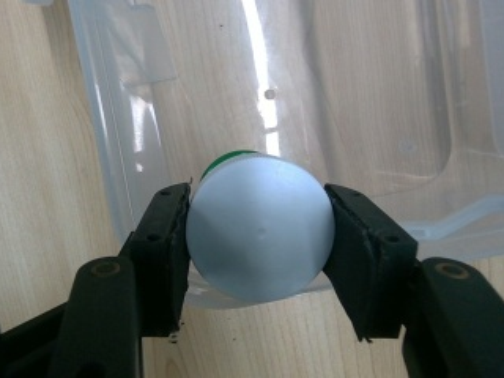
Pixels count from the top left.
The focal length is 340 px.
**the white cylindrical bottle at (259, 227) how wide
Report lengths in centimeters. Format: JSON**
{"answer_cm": 3.9}

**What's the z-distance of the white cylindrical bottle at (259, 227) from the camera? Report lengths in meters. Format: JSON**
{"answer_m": 0.088}

